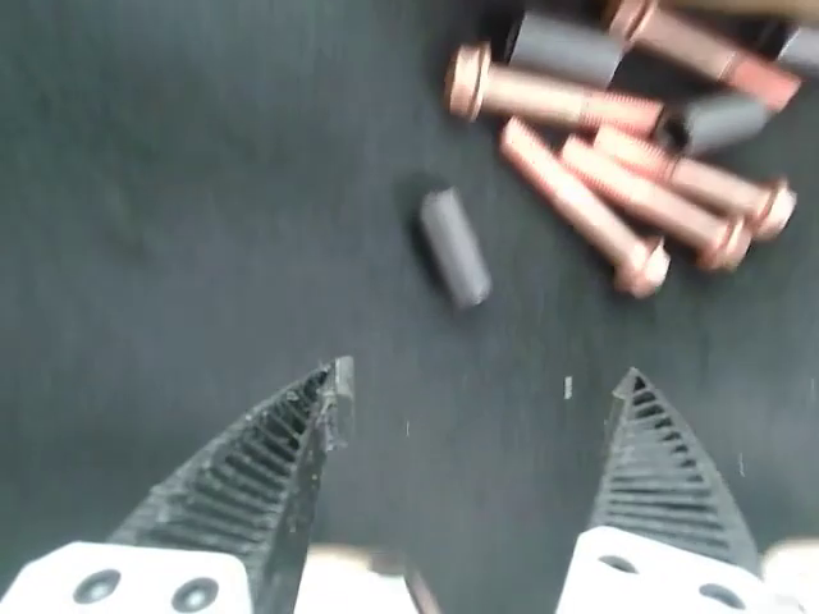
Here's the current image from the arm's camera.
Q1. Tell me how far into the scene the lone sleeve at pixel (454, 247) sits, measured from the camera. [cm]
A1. The lone sleeve at pixel (454, 247) is at a depth of 19.0 centimetres.

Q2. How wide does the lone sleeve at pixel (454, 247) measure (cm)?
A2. Side to side, the width of the lone sleeve at pixel (454, 247) is about 1.5 centimetres.

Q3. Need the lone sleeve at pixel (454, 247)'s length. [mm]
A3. Measured end to end, the lone sleeve at pixel (454, 247) is approximately 41 millimetres.

